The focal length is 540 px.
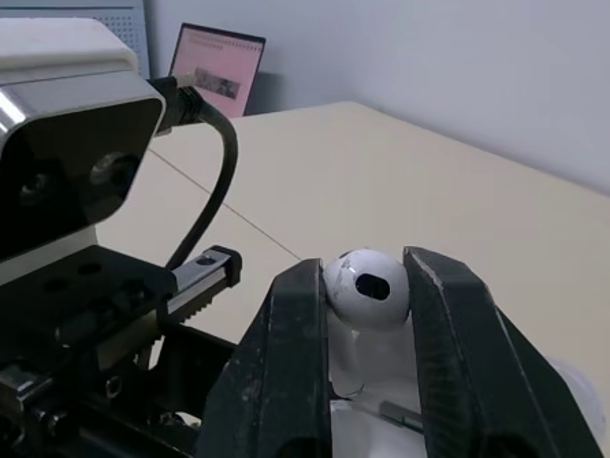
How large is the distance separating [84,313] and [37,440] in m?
0.027

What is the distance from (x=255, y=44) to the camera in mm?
991

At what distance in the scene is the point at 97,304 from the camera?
4.97 inches

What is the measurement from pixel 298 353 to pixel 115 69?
0.262 feet

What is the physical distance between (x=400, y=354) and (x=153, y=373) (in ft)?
0.266

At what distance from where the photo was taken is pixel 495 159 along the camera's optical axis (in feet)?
2.241

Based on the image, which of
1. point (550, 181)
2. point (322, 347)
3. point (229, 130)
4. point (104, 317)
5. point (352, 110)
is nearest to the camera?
point (322, 347)

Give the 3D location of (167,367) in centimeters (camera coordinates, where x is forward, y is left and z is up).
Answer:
(14.8, 3.8, -3.8)

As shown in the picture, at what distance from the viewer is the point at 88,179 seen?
12.2cm

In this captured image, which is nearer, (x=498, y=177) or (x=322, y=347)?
(x=322, y=347)

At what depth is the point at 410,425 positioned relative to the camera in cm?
9.1

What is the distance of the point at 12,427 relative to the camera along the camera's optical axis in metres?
0.117

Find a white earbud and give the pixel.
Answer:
(363, 289)

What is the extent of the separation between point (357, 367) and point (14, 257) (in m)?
0.081

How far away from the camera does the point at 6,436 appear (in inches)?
4.67

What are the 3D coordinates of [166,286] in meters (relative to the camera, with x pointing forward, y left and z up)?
(0.140, 0.036, -0.015)

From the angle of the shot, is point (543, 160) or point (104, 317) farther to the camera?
point (543, 160)

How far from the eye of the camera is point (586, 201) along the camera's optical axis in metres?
0.580
